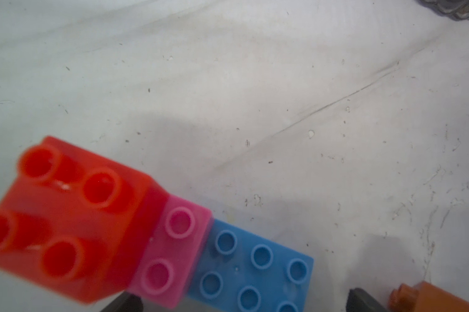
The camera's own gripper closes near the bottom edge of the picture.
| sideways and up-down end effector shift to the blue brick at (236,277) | Left by 0.00 metres / up by 0.02 metres. |
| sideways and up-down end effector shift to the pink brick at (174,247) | Left by 0.02 metres / up by 0.04 metres. |
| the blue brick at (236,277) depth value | 0.08 metres. |
